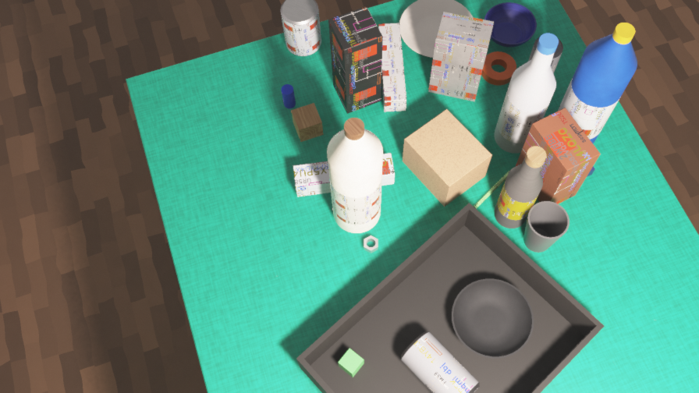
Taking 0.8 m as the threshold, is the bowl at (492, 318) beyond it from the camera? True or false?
True
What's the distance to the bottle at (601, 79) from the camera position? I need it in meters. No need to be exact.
1.2 m
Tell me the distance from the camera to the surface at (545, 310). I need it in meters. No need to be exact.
1.3 m
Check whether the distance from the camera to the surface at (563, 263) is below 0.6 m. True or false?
False
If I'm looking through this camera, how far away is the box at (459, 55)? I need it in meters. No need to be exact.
1.3 m
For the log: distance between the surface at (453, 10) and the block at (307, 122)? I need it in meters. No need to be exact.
0.4 m
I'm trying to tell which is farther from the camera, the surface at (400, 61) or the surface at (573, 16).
The surface at (573, 16)
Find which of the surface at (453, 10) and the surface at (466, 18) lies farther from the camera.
The surface at (453, 10)
